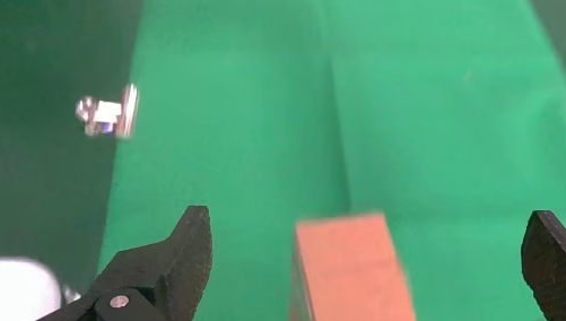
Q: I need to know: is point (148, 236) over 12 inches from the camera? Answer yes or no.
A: Yes
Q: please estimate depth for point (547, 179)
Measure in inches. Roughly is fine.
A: 22 inches
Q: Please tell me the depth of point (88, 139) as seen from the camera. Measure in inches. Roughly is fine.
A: 26 inches
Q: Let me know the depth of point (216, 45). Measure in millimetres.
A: 729 millimetres
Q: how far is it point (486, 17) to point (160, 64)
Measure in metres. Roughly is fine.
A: 0.48 metres
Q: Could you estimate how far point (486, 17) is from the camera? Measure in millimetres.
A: 735 millimetres
